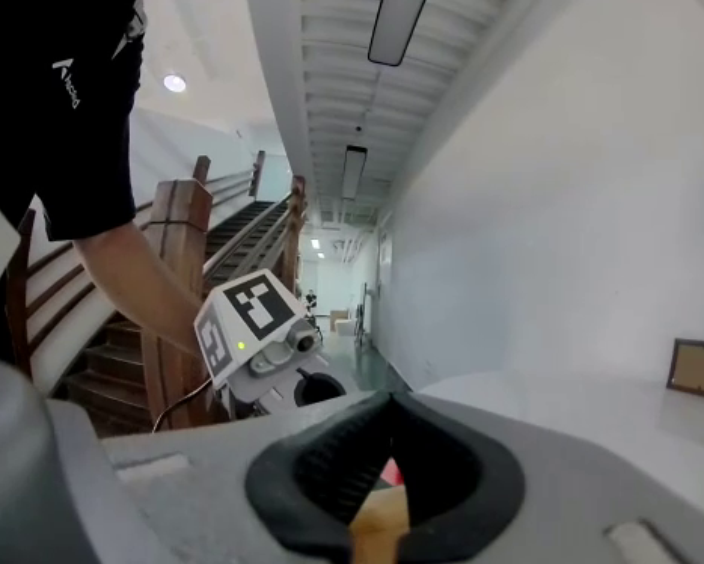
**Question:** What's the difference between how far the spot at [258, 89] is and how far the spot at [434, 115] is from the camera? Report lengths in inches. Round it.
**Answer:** 31 inches.

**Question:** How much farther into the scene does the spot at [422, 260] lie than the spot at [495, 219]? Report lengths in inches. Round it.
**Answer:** 41 inches.

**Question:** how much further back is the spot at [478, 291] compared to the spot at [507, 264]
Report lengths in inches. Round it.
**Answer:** 9 inches.

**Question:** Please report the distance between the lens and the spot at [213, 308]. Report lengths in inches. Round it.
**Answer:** 7 inches.

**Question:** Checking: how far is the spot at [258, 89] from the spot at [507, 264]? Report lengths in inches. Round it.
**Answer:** 148 inches.

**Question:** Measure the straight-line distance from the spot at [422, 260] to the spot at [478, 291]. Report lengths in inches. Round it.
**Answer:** 37 inches.

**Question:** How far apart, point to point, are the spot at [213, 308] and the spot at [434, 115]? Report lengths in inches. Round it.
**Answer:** 97 inches.

